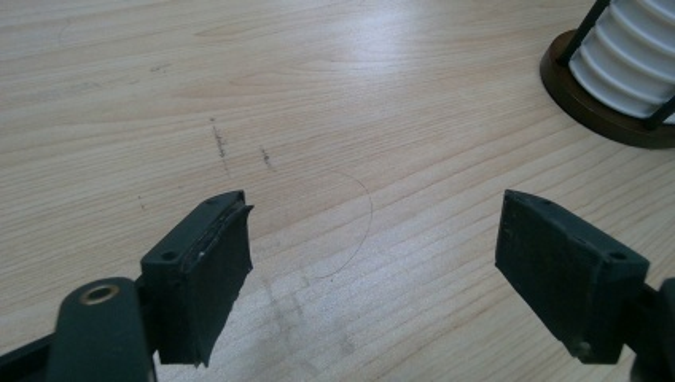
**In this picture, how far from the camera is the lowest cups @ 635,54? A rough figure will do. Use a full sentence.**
The lowest cups @ 635,54 appears at a camera distance of 7 in.

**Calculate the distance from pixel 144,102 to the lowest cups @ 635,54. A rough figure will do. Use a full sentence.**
Going straight from pixel 144,102 to the lowest cups @ 635,54 covers 11 in.

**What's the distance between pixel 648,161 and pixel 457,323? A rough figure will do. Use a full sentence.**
Pixel 648,161 and pixel 457,323 sit about 6 in from each other.

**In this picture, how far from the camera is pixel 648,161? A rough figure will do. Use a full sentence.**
Pixel 648,161 has a depth from the camera of 8 in.

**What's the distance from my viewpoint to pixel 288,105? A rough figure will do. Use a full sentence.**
From where the picture was taken, pixel 288,105 is about 8 in away.

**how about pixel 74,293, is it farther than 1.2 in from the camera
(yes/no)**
yes

